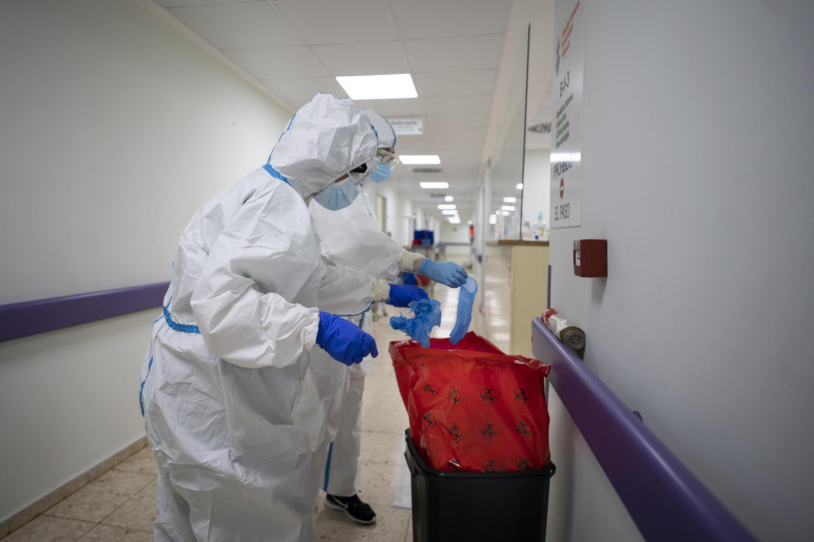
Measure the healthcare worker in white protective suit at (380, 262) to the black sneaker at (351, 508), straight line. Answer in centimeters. I get 107.0 cm.
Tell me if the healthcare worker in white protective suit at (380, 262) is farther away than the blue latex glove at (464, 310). Yes
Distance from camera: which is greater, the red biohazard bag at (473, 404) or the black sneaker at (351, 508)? My answer is the black sneaker.
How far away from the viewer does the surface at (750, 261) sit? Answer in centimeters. The depth is 82.1 cm.
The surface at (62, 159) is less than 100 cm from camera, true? No
